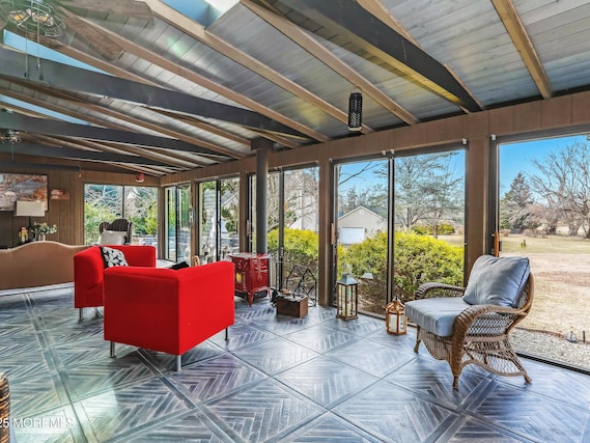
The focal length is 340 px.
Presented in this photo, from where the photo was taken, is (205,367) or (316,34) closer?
(316,34)

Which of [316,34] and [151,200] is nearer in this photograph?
[316,34]

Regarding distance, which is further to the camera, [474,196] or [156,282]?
[474,196]

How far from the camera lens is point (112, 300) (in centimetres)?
320

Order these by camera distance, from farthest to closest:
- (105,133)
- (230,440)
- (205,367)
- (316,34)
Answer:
(105,133), (205,367), (316,34), (230,440)

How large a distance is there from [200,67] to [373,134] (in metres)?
2.37

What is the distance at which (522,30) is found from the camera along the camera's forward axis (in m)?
2.34

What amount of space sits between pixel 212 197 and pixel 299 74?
550cm

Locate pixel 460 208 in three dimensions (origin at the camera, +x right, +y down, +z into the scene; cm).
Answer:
(196, -16, 398)

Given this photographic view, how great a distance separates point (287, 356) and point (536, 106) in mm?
3450

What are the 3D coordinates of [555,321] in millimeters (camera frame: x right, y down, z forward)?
(2606, 996, 3345)

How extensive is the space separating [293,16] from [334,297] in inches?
155

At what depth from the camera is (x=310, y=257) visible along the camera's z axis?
5842 millimetres

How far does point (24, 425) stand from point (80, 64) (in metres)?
3.83

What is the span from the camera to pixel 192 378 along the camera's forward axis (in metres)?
2.97

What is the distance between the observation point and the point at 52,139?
7904 mm

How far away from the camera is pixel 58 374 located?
9.87ft

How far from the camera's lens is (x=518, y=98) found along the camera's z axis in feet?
11.2

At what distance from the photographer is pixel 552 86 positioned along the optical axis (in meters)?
3.09

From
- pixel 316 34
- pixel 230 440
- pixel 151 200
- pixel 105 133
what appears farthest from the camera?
pixel 151 200

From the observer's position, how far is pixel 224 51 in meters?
3.06

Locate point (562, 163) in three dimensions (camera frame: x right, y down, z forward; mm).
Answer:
(2588, -561, 3231)

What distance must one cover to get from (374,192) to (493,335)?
247 cm
